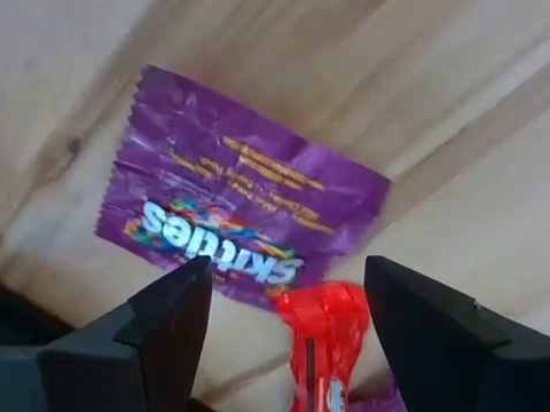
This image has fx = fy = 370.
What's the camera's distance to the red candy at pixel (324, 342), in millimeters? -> 140
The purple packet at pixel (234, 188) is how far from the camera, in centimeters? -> 12.0
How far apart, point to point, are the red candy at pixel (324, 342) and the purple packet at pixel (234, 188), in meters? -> 0.068
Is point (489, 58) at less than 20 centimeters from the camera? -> Yes.
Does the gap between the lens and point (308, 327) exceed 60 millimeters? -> Yes.
